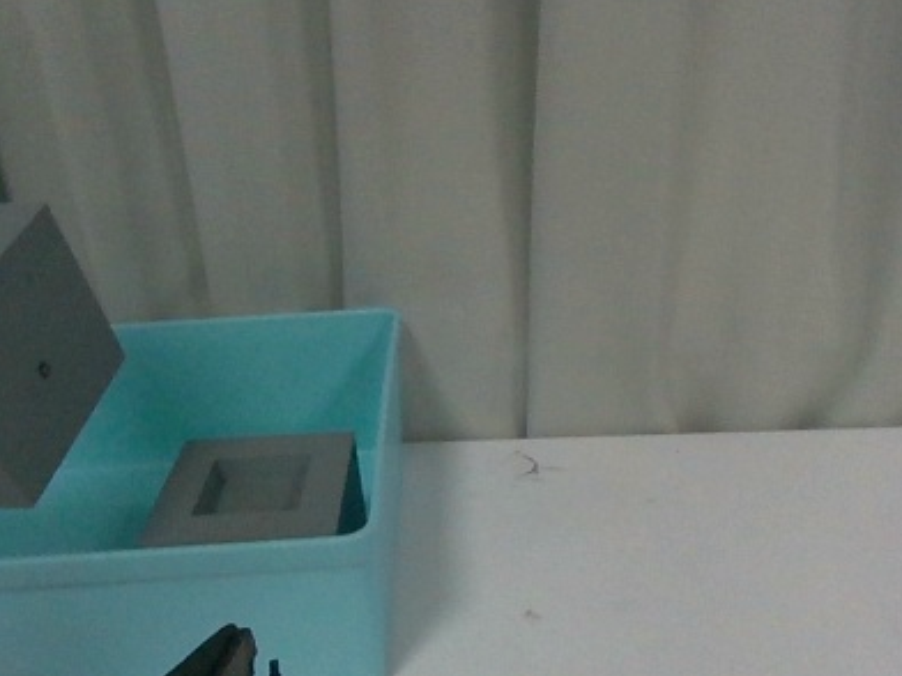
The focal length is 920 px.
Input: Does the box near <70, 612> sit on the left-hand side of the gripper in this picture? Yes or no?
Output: yes
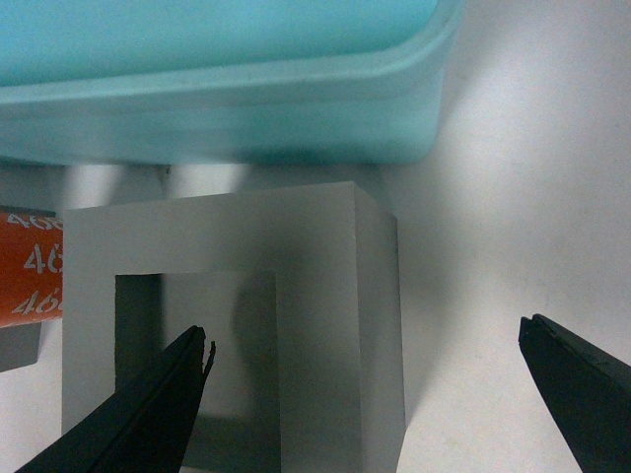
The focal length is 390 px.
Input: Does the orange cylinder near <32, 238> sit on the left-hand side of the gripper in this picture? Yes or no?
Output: yes
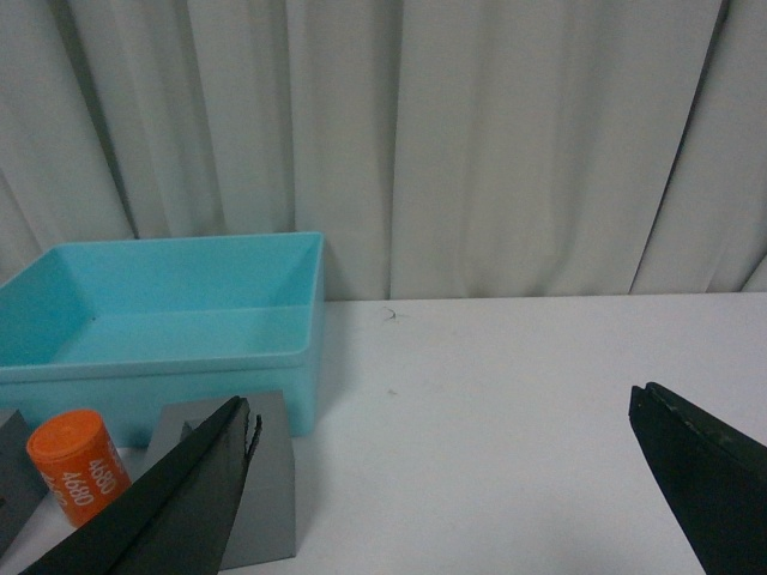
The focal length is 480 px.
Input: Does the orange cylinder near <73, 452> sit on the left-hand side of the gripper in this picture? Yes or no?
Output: yes
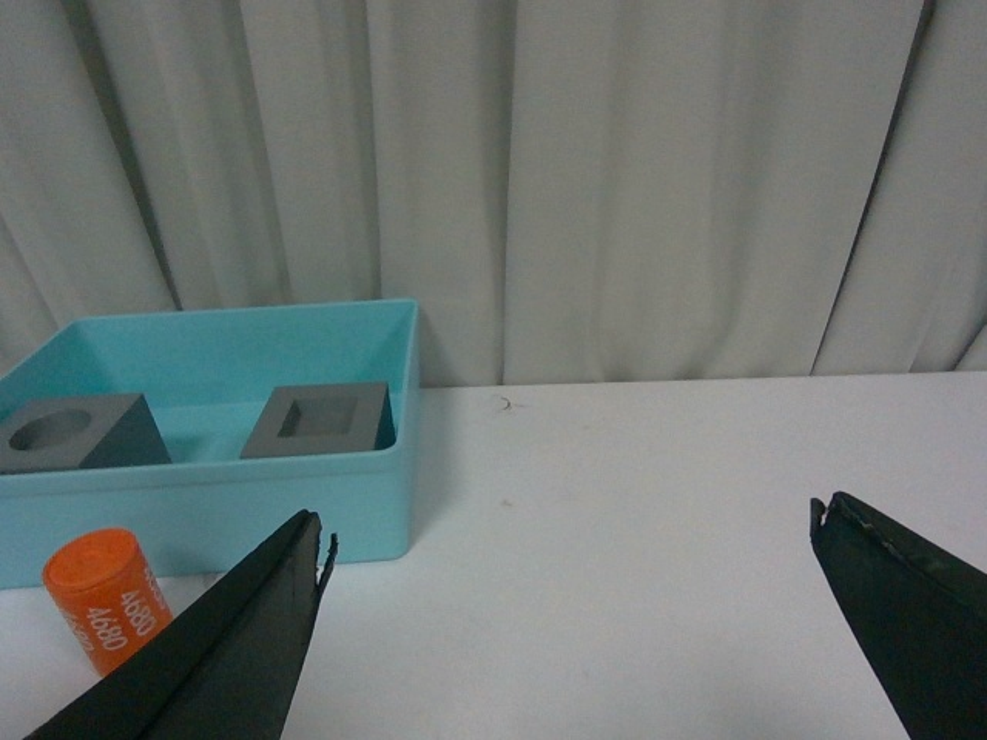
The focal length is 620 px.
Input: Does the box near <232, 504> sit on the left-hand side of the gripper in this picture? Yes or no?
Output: yes
